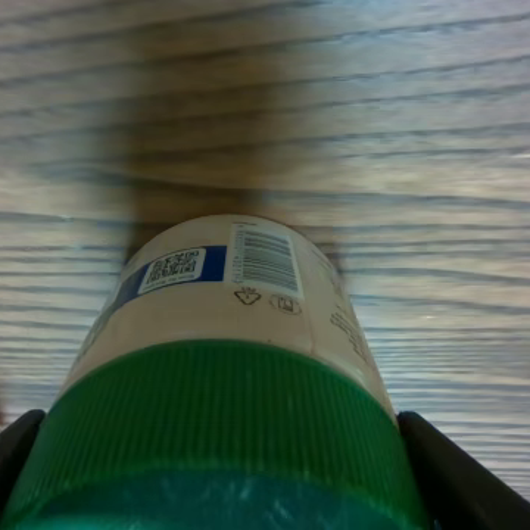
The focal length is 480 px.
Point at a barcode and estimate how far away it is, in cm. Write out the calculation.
Location: (262, 249)
Edge pixels: (237, 253), (295, 266)
Span in pixels = √((295 - 237)² + (266 - 253)²) = 59 px
Real span ≈ 1.3 cm
Distance from the camera = focal length × real span / span in pixels = 480 × 1.3 / 59 = 10.6 cm
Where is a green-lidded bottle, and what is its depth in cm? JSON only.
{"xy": [220, 427], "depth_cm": 6.0}
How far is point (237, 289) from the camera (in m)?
0.087
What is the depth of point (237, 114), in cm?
11.8
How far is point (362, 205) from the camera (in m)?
0.127
